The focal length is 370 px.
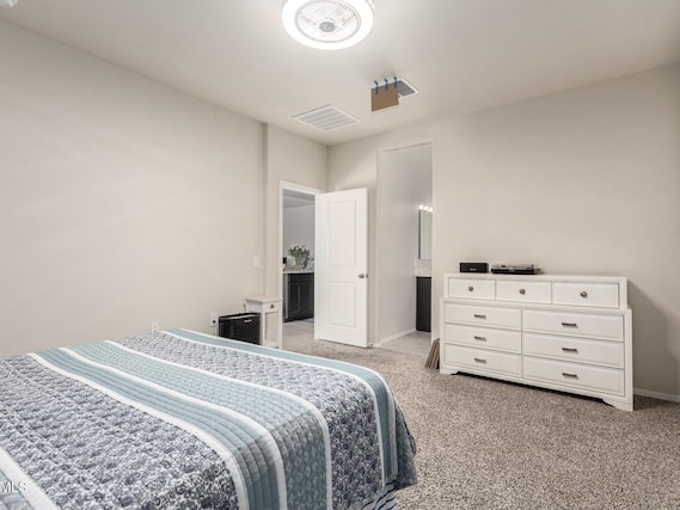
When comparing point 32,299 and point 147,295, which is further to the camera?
point 147,295

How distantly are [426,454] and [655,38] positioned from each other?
3190mm

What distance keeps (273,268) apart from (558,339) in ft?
9.43

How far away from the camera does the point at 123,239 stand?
9.85ft

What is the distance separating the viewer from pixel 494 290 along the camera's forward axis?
3403 mm

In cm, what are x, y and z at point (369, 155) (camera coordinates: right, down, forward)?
(37, -126, 475)

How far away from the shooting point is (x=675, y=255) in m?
3.05

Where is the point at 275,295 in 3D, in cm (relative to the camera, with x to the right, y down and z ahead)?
(-76, 48, 435)

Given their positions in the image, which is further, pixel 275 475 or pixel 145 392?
pixel 145 392

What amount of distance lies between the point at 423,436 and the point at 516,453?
0.51m

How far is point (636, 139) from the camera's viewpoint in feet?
10.5

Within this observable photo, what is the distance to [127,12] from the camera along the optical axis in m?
2.31

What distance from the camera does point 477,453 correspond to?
2127 millimetres

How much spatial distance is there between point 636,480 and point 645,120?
2766 millimetres

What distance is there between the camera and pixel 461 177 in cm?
406

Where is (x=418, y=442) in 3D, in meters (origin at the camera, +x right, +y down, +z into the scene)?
(0.47, 1.12, 2.25)

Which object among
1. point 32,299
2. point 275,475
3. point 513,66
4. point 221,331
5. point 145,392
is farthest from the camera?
point 221,331

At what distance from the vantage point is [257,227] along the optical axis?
4.23 m

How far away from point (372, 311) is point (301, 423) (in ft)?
12.0

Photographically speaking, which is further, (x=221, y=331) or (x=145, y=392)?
(x=221, y=331)

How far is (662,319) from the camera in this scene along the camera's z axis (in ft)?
10.1

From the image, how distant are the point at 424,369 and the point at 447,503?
203 cm

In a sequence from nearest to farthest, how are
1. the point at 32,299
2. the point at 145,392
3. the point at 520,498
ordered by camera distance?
the point at 145,392
the point at 520,498
the point at 32,299
